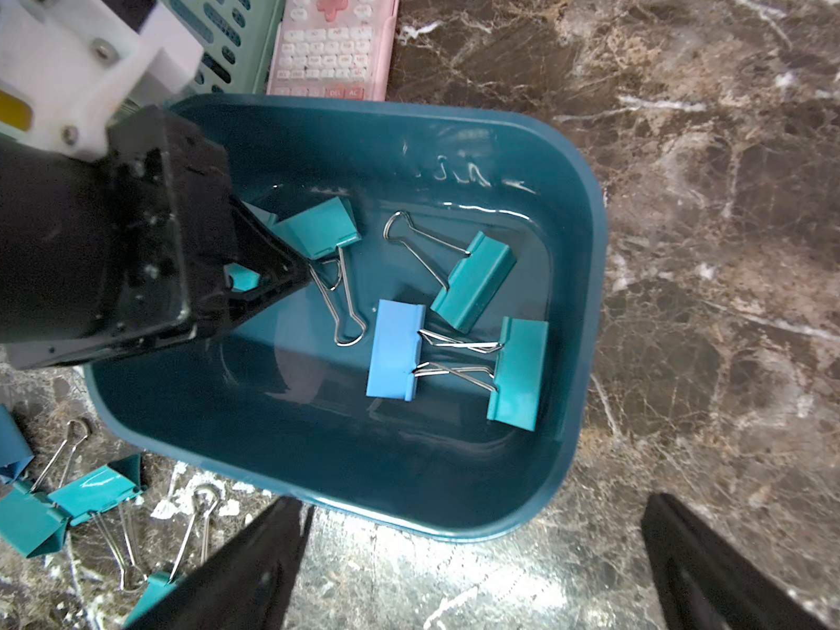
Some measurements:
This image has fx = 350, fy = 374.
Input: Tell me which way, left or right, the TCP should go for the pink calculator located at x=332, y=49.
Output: To grasp the pink calculator located at x=332, y=49, the jaws have to slide left.
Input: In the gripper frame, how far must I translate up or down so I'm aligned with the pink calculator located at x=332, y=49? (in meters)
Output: The up/down offset of the pink calculator located at x=332, y=49 from the tool axis, in the end effector's frame, is 0.13 meters up.
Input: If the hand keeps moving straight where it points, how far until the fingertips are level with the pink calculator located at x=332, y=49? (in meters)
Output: The fingertips would come level with the pink calculator located at x=332, y=49 after a forward move of 0.21 meters.
